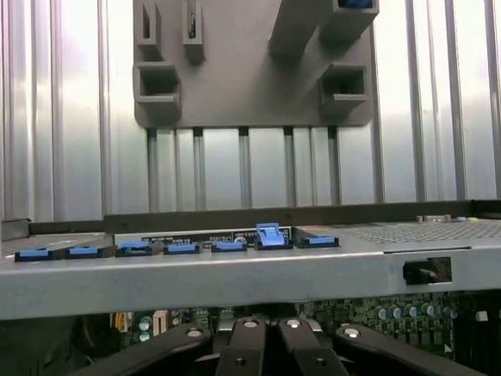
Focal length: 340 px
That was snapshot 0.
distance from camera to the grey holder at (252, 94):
294 millimetres
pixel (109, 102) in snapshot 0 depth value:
290 millimetres
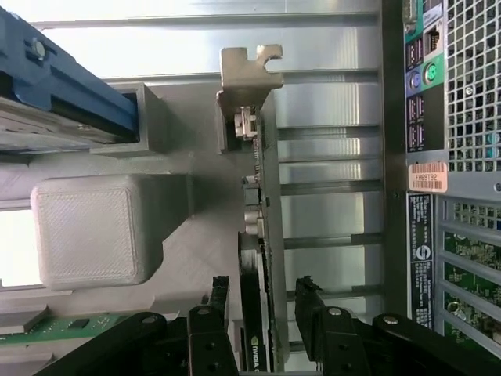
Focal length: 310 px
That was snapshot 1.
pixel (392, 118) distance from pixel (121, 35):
196 millimetres
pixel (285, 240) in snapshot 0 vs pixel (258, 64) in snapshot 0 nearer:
pixel (285, 240) in snapshot 0
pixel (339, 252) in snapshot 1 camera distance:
229 millimetres
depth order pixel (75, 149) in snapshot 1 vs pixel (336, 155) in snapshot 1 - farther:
pixel (336, 155) in snapshot 1
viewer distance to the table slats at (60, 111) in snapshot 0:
286 millimetres
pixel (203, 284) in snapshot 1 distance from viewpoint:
218 millimetres
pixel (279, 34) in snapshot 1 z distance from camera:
217 millimetres
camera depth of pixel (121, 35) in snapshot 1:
213 millimetres
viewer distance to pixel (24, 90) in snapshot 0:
285 millimetres
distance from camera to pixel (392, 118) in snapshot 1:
207 millimetres
